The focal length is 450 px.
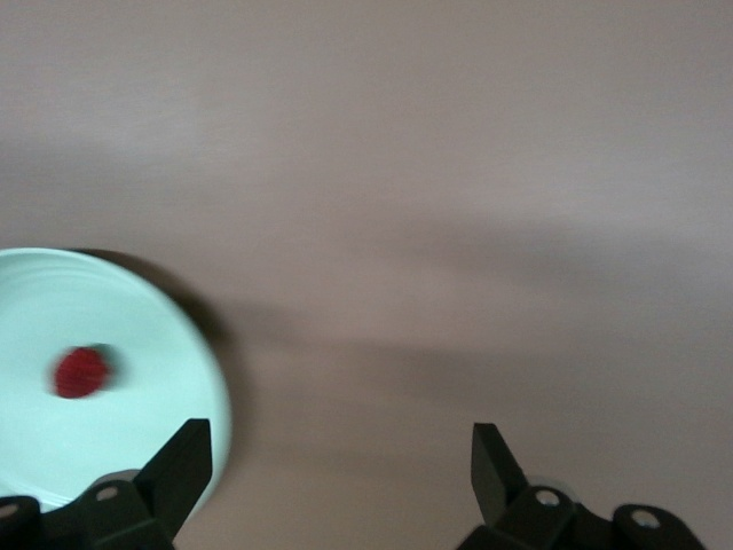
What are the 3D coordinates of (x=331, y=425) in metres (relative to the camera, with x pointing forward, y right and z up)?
(0.292, -0.025, -0.096)

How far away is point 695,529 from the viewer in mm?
314

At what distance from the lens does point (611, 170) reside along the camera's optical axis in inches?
10.37

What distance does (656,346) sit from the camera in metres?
0.287

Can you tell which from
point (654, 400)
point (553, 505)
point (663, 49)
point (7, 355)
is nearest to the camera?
point (553, 505)

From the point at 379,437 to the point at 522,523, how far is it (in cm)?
20.8

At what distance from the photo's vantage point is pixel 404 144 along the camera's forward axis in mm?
258

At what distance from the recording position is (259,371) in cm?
28.4

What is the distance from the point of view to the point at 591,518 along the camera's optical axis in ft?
0.345

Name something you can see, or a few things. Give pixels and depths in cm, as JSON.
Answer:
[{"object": "mint-green plate", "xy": [173, 343], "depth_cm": 27.0}]

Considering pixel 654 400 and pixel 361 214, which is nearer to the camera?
pixel 361 214

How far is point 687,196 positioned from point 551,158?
0.291 feet

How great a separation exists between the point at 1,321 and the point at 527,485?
30.7 cm

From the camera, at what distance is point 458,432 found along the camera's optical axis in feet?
0.968

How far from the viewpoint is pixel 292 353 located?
282 mm

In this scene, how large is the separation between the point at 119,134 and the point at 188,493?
0.694 ft

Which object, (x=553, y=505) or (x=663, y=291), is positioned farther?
(x=663, y=291)

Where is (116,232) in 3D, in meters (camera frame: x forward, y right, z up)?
(0.265, -0.152, 0.029)
